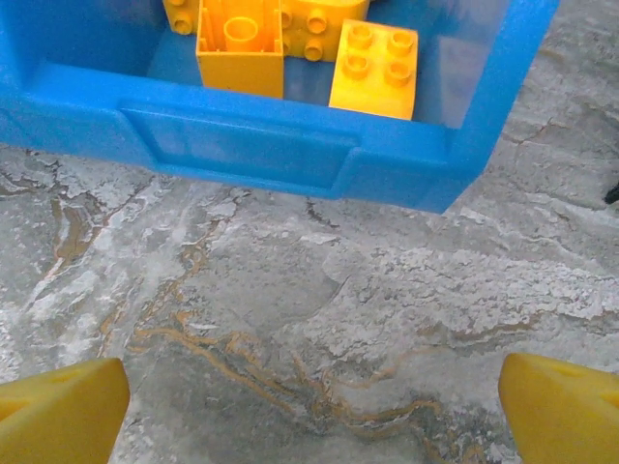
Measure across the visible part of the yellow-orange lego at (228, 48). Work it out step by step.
Physical span ~ 3.2 cm
Edge pixels: (196, 48), (281, 48)
Span in the image = 281 - 196 = 85 px
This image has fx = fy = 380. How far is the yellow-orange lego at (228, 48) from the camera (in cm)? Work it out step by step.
Depth = focal length * physical span / span in the image = 380 * 3.2 / 85 = 14.3 cm
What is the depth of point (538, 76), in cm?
20.8
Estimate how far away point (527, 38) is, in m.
0.09
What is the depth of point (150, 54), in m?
0.18
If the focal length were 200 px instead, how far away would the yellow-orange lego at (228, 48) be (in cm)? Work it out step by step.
Depth = focal length * physical span / span in the image = 200 * 3.2 / 85 = 7.5 cm
